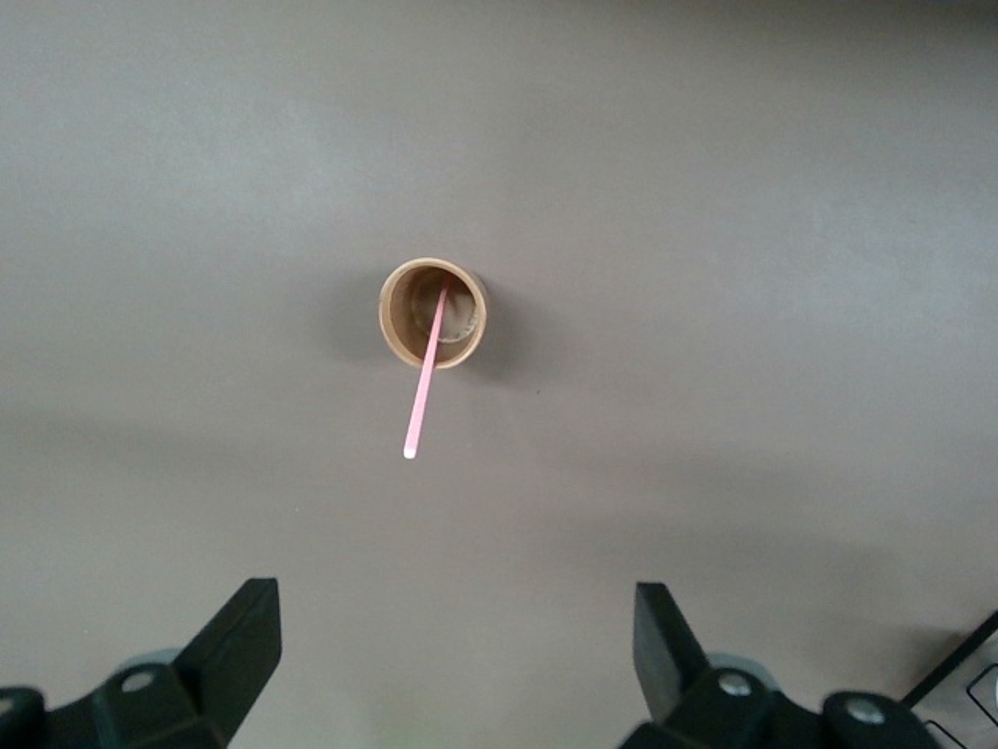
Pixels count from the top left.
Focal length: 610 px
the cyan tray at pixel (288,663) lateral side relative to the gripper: No cyan tray in view.
finger alignment to the cup at pixel (435,314): Left 1.7 in; up 2.8 in.
